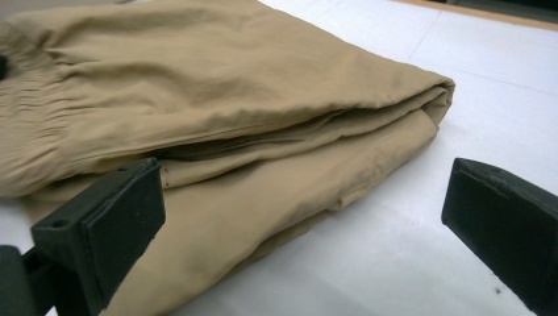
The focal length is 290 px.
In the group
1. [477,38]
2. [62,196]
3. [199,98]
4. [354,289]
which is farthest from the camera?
[477,38]

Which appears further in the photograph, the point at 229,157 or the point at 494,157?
the point at 494,157

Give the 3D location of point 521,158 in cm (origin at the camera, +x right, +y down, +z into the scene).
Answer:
(15.4, 0.1, 18.0)

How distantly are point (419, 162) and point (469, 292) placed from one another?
77 millimetres

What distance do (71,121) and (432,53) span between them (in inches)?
12.03

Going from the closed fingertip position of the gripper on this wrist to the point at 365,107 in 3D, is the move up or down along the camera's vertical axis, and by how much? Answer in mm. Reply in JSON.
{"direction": "up", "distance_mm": 37}

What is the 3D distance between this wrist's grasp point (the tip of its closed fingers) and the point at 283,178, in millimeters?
33

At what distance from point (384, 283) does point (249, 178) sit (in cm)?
8.0

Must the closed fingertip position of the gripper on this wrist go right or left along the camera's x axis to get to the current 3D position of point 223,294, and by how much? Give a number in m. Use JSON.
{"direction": "left", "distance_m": 0.032}

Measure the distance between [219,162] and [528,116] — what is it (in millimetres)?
227

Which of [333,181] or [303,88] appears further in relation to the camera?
[303,88]

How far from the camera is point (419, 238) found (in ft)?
0.459

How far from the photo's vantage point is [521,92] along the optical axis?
23.2 cm

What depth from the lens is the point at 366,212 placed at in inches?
5.90

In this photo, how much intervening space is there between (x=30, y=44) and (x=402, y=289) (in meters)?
0.299

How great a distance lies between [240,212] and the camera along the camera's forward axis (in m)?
0.125

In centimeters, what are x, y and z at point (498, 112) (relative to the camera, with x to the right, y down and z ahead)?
(16.5, -3.4, 21.3)

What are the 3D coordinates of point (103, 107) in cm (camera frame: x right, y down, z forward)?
(-11.6, -3.3, 18.8)

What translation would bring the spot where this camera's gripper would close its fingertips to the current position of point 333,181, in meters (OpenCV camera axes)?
(0.018, 0.005, 0.026)

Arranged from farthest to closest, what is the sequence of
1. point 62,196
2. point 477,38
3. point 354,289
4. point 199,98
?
point 477,38, point 199,98, point 62,196, point 354,289

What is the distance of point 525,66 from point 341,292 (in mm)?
284

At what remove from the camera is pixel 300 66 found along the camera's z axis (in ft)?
0.674

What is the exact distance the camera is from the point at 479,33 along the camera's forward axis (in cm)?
31.3

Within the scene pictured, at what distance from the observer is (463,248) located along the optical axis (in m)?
0.137

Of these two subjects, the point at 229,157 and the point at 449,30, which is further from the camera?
the point at 449,30

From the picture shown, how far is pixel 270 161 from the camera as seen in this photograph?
16.0 centimetres

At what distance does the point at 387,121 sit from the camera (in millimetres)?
175
